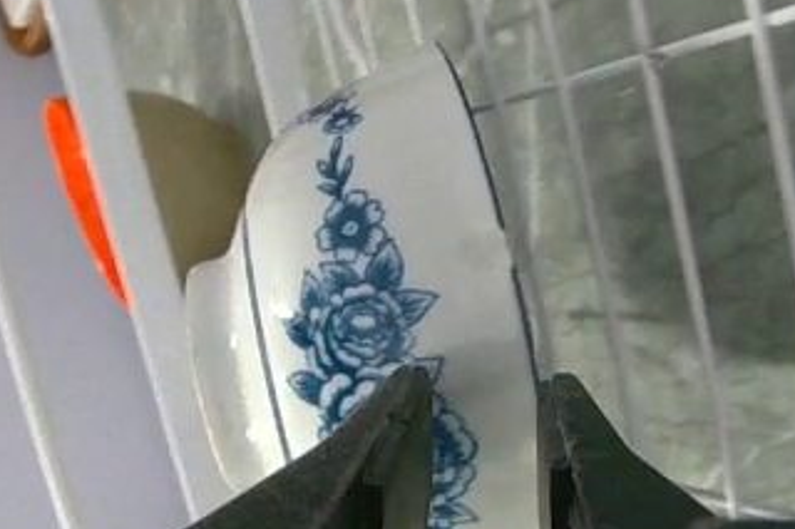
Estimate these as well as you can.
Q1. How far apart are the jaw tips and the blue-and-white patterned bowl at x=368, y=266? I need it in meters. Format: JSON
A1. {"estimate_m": 0.032}

